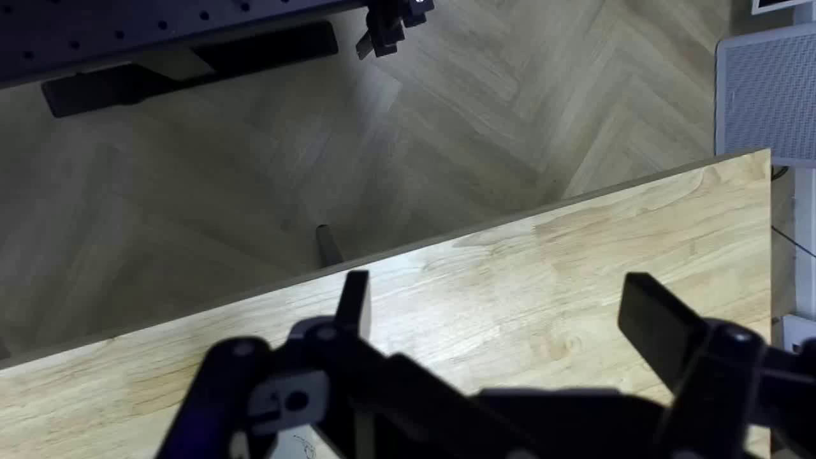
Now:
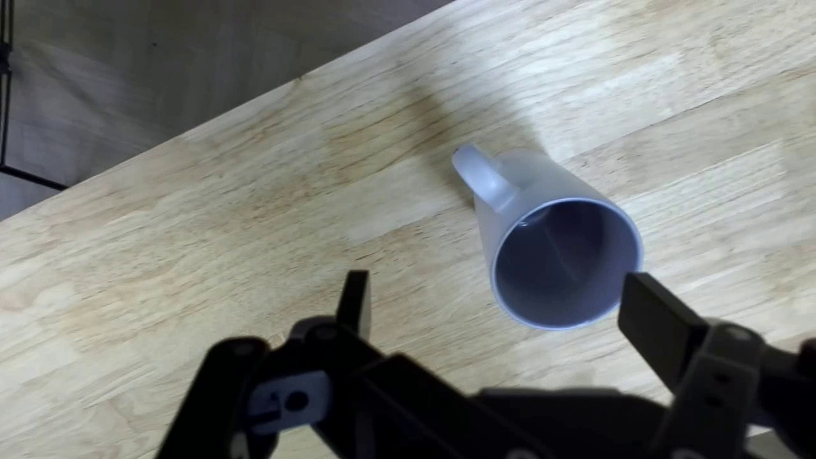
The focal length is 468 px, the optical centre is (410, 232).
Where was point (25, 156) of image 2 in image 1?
out of view
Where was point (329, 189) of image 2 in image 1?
[122, 419]
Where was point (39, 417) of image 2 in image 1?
out of view
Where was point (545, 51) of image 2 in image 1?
hidden
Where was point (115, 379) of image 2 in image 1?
out of view
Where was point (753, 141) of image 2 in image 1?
hidden
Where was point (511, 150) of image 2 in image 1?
hidden
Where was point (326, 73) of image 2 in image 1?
[135, 337]
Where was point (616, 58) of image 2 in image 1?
hidden
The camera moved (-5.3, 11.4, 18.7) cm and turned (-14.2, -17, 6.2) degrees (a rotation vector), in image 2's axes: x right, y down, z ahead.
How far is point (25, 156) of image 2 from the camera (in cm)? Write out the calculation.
Match in image 1: out of view, so can't triangulate
Estimated depth ≈ 109.3 cm
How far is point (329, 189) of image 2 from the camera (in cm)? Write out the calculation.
Match in image 1: (122, 419)
Lens distortion: small
With the camera's turn undone = (122, 419) rotated by (14.2, 17, -6.2) degrees = (312, 298)
Parallax in y = 298 - 189 = 109 px
Pixels from centre = 298 - 232 = 66 px
Depth = (focal length · move down - pixels from centre · move ahead) / parallax = (468 · 11.4 - 66 · 18.7) / 109 = (5335.2 - 1234.2) / 109 = 4101 / 109 = 37.6 cm
